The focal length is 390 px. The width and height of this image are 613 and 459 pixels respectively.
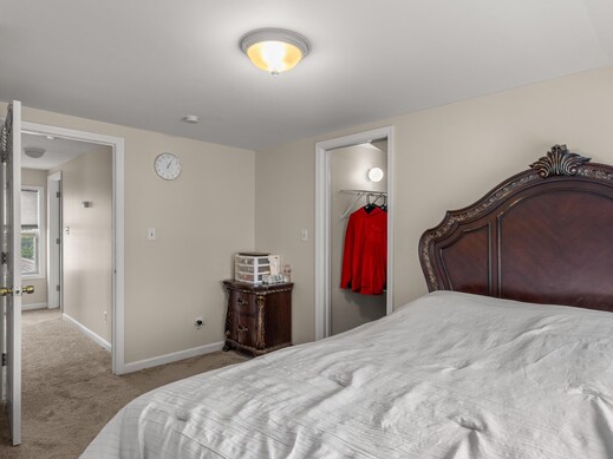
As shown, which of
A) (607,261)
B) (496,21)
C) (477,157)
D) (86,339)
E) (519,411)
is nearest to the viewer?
(519,411)

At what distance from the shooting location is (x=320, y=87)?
97.6 inches

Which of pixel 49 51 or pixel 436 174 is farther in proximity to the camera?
pixel 436 174

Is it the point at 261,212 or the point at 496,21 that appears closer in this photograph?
the point at 496,21

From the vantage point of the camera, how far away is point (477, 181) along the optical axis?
2553 millimetres

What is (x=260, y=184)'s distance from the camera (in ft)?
14.4

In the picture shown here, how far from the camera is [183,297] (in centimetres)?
396

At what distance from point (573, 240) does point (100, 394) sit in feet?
11.2

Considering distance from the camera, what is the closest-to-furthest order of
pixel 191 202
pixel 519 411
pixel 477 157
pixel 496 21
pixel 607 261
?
1. pixel 519 411
2. pixel 496 21
3. pixel 607 261
4. pixel 477 157
5. pixel 191 202

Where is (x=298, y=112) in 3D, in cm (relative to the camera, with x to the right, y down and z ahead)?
(-6, -89, 301)

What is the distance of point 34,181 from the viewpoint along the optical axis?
6.39 metres

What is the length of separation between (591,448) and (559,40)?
1723 mm

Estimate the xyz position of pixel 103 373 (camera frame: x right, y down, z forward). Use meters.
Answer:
(-1.75, 1.25, 3.58)

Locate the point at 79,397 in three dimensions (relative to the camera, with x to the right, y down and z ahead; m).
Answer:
(-1.68, 1.25, 3.10)

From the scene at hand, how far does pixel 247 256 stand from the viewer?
4.04 meters

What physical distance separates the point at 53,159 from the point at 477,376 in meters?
5.92

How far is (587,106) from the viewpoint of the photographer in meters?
2.09

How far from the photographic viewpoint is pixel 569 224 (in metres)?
2.04

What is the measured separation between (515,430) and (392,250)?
2.01 meters

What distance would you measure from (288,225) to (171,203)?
1.14 meters

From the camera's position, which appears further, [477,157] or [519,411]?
[477,157]

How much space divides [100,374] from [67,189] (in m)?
3.08

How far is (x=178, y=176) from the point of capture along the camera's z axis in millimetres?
3913
